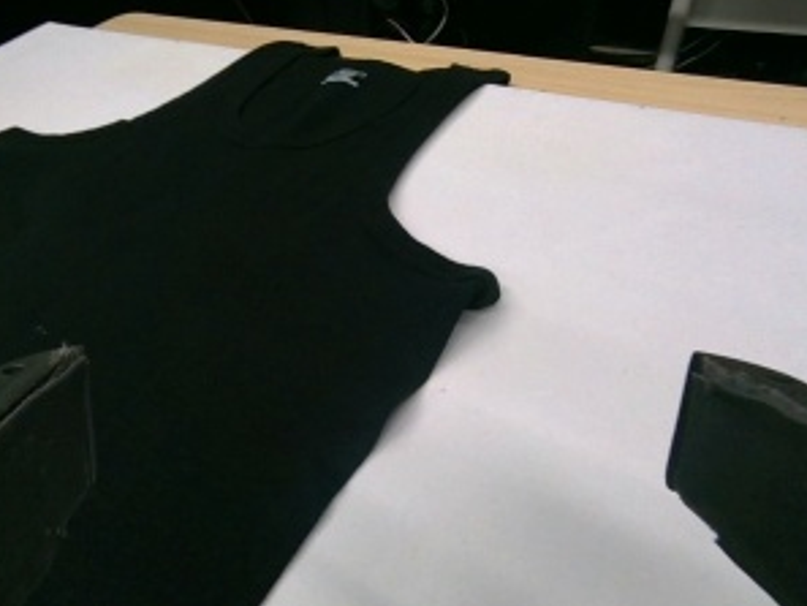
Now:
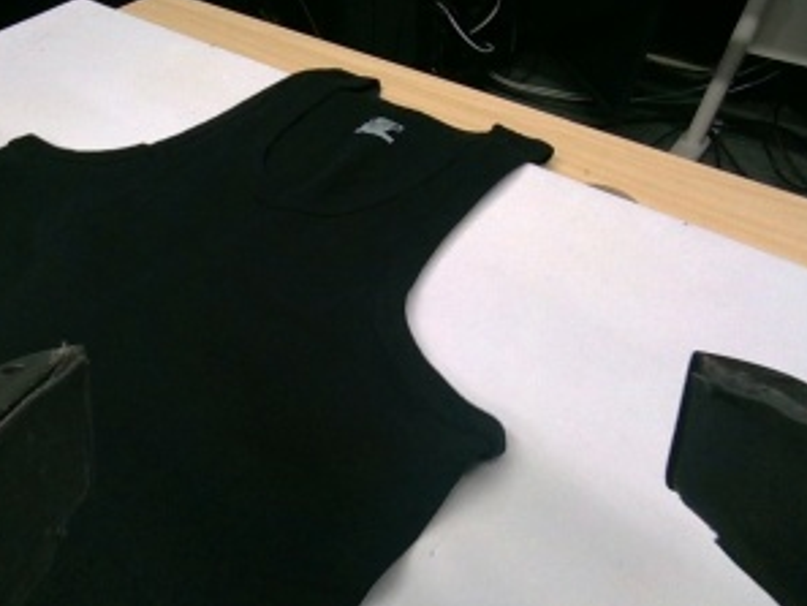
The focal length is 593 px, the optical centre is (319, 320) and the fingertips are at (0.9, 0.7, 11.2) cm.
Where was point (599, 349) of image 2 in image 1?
[577, 210]
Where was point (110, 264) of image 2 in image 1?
[101, 214]
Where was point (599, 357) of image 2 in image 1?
[578, 216]
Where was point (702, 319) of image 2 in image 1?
[670, 176]
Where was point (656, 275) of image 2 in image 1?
[621, 149]
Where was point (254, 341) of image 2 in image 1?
[247, 249]
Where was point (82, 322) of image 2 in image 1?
[81, 261]
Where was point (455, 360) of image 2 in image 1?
[441, 234]
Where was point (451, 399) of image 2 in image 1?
[441, 263]
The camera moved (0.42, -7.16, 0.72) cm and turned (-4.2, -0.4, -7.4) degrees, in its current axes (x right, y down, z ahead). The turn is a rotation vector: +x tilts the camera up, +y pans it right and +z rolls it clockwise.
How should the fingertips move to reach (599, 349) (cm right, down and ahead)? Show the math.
Match in image 1: (577, 210)
Lens distortion: small
With the camera's turn undone = (577, 210) rotated by (4.2, 0.4, 7.4) degrees = (601, 199)
Disparity in y = 199 - 349 = -150 px
Pixels from centre = 199 - 320 = -121 px
Depth = (focal length · move down - pixels from centre · move ahead) / disparity = (593 · (-7.16) - (-121) · 0.72) / (-150) = (-4245.88 - (-87.12)) / (-150) = -4158.76 / (-150) = 27.7 cm
Right of the camera = (x - centre x) · depth / focal length = (599 - 319) · 27.7 / 593 = 13.1 cm
Down from the camera = (y - centre y) · depth / focal length = (349 - 320) · 27.7 / 593 = 1.4 cm
Offset = (right, down, depth) - fingertips = (13.1, 1.4, 27.7) - (0.9, 0.7, 11.2) = (12.2, 0.7, 16.5) cm
Between the fingers? no
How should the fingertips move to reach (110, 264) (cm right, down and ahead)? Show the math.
Match in image 1: (101, 214)
Lens distortion: small
With the camera's turn undone = (101, 214) rotated by (4.2, 0.4, 7.4) degrees = (120, 141)
Disparity in y = 141 - 264 = -123 px
Pixels from centre = 141 - 320 = -179 px
Depth = (focal length · move down - pixels from centre · move ahead) / disparity = (593 · (-7.16) - (-179) · 0.72) / (-123) = (-4245.88 - (-128.88)) / (-123) = -4117 / (-123) = 33.5 cm
Right of the camera = (x - centre x) · depth / focal length = (110 - 319) · 33.5 / 593 = -11.8 cm
Down from the camera = (y - centre y) · depth / focal length = (264 - 320) · 33.5 / 593 = -3.2 cm
Offset = (right, down, depth) - fingertips = (-11.8, -3.2, 33.5) - (0.9, 0.7, 11.2) = (-12.7, -3.9, 22.3) cm
Between the fingers? no
